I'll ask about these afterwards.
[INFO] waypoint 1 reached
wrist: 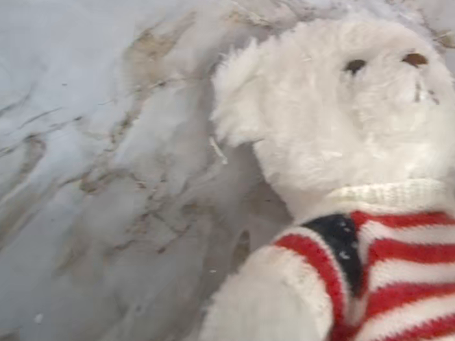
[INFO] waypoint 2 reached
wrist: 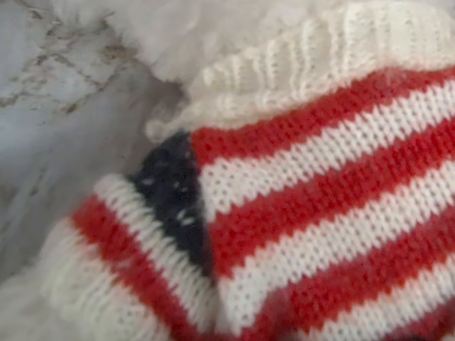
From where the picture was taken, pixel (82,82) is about 17.1 centimetres away.
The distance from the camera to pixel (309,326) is 8.8 centimetres.
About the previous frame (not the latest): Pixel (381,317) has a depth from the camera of 15.1 centimetres.
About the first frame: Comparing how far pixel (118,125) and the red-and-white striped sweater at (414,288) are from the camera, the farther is pixel (118,125).
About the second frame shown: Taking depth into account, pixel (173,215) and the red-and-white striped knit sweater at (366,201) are 4.1 centimetres apart.
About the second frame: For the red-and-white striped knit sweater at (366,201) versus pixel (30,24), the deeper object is pixel (30,24).
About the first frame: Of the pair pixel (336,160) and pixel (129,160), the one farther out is pixel (129,160).
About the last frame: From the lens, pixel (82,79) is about 17.2 centimetres away.
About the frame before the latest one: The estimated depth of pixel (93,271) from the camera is 24.5 centimetres.
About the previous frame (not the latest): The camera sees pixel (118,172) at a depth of 26.3 centimetres.
